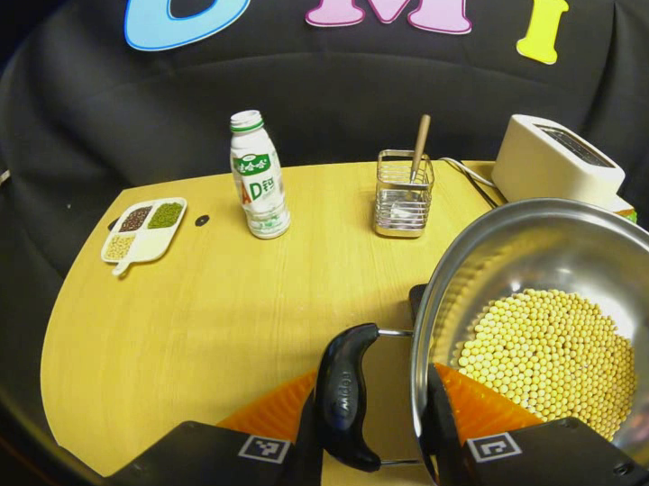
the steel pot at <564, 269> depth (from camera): 0.19 metres
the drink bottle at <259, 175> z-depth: 0.35 metres
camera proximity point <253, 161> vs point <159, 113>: Point <253, 161>
